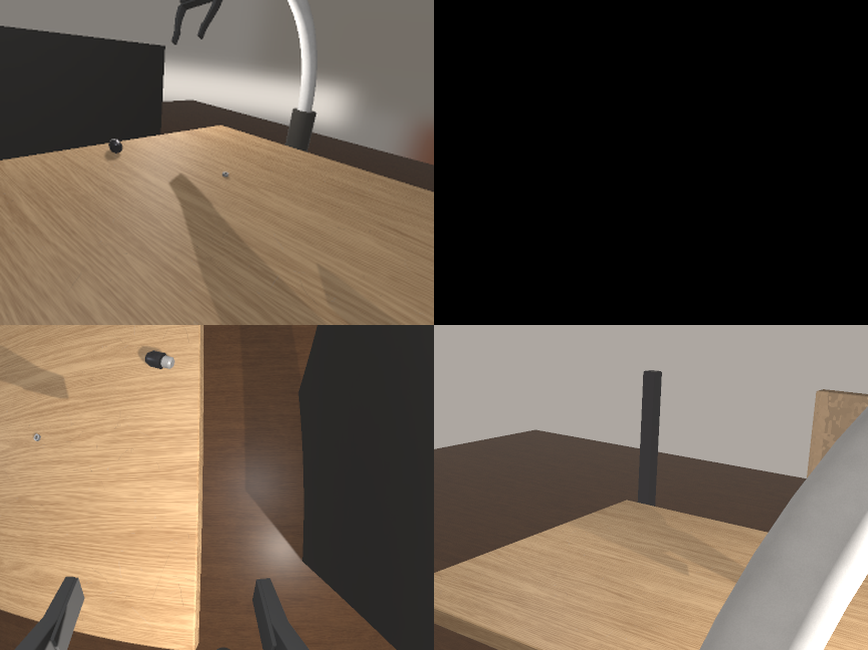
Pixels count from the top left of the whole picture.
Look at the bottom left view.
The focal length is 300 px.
Which ways, and how much each, should the gripper shift so its fingertips land on the plug located at (159, 359)? Tell me briefly.
The fingertips need to go 1.0 in left, 3.5 in up and 11.2 in forward.
